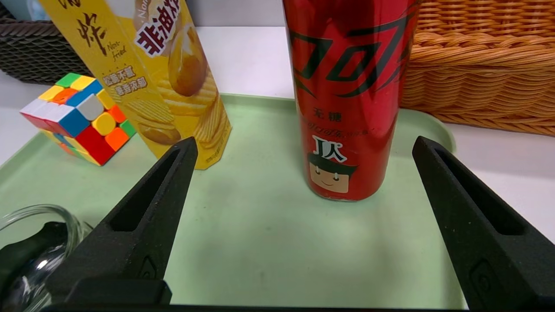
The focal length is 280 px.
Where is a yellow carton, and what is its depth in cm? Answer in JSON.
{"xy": [132, 37], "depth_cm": 14.4}
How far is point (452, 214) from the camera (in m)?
0.10
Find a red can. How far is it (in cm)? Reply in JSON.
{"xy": [351, 35], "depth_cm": 10.3}
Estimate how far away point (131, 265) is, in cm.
7.0
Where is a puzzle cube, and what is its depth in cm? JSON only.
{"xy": [74, 113], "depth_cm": 22.3}
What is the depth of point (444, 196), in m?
0.10
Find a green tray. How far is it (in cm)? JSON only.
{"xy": [278, 246], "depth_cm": 18.6}
